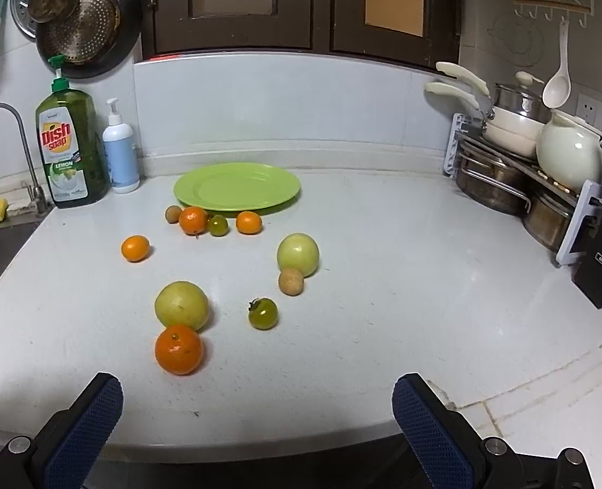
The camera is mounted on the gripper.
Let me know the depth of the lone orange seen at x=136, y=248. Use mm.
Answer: 379 millimeters or so.
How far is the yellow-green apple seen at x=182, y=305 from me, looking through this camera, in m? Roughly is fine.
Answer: That's 0.28 meters.
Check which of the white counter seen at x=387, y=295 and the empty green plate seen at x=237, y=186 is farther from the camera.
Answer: It's the empty green plate.
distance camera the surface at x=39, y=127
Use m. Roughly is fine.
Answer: The camera is 0.43 meters from the surface at x=39, y=127.
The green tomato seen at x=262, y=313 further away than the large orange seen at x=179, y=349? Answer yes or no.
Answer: Yes
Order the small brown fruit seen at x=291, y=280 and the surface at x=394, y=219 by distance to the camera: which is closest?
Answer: The small brown fruit seen at x=291, y=280, I think.
